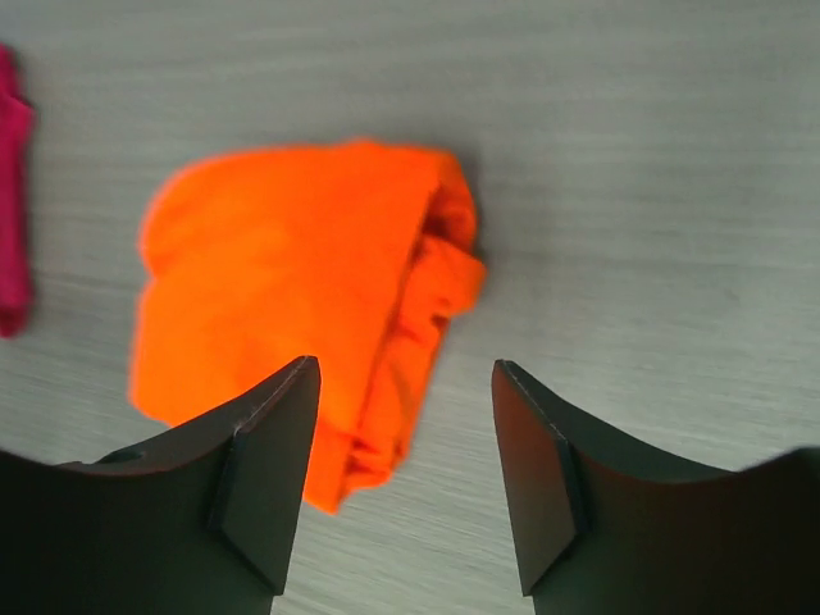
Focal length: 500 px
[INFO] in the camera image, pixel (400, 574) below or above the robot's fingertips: below
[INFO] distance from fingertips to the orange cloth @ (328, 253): 11.8 cm
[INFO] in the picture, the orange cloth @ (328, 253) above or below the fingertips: above
